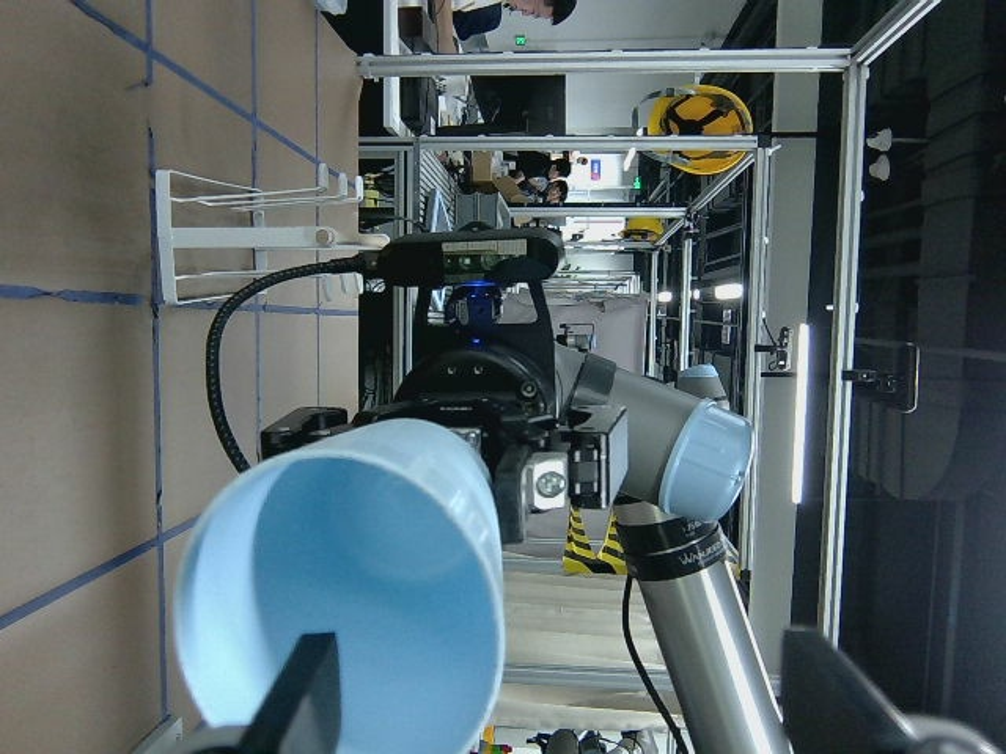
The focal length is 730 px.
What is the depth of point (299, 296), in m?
1.096
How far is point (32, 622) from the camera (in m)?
0.558
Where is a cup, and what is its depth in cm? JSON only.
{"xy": [338, 580], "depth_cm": 21.8}
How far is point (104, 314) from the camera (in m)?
0.637
